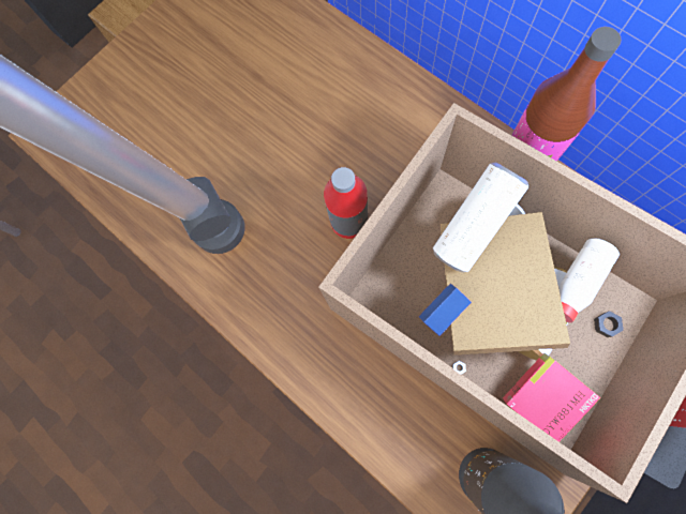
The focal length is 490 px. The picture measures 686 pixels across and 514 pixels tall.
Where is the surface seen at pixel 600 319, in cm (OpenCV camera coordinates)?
(37.0, 9.0, 70.9)

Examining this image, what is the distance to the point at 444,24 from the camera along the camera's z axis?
1.133 metres

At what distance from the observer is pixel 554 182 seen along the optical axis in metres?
0.636

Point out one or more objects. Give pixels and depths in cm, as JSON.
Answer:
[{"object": "bottle", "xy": [567, 99], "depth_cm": 58.2}, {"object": "can", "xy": [479, 217], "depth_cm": 58.8}, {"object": "block", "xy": [445, 308], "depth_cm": 60.6}]

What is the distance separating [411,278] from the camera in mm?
758

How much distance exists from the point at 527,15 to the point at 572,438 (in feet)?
2.515

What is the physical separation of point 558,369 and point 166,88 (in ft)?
2.563

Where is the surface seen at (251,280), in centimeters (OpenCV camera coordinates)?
(-14.5, 3.6, 77.7)

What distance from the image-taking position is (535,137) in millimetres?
654

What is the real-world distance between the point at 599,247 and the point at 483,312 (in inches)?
7.19

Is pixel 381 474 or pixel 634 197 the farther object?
pixel 634 197

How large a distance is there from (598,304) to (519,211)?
189mm

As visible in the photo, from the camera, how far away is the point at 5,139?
1751 mm

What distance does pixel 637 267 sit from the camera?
0.684 m

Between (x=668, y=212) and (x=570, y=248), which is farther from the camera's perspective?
(x=668, y=212)

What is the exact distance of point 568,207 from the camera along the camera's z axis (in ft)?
2.178

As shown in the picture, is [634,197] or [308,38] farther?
[634,197]

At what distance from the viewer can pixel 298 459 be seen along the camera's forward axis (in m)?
1.415
